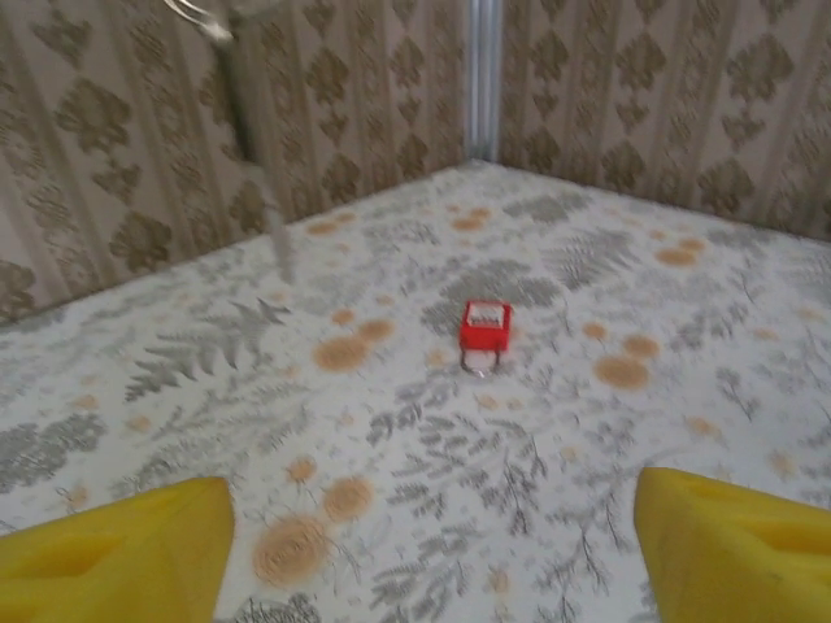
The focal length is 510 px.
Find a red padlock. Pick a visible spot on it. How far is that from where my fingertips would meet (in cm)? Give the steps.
Where the fingertips would meet: pixel (429, 497), depth ≈ 9.4 cm
Red padlock: pixel (486, 321), depth ≈ 41.3 cm
Forward = object depth - fingertip depth = 41.3 - 9.4 = 31.9 cm
Right of the fingertips ≈ 5.2 cm
Down from the fingertips ≈ -2.7 cm
Total distance = √(forward² + right² + down²) = √(31.9² + 5.2² + (-2.7)²) = 32.4 cm
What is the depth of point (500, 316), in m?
0.417
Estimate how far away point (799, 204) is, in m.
0.590
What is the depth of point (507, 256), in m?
0.550
